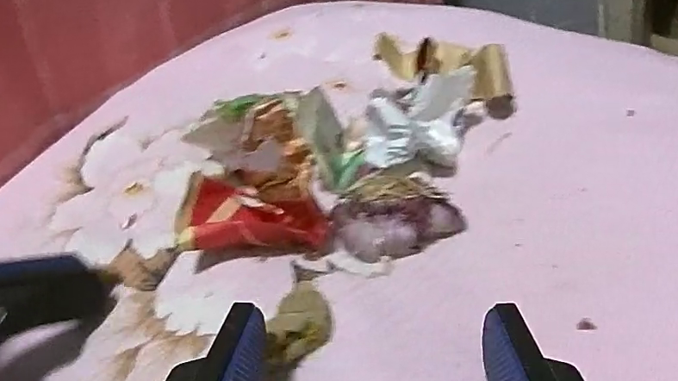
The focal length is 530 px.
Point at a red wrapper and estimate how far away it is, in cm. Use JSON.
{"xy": [221, 215], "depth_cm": 16.1}
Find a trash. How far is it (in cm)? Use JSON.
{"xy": [388, 215], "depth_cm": 16.7}
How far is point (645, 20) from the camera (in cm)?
67.0
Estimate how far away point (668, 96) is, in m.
0.22
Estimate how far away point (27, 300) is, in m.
0.14
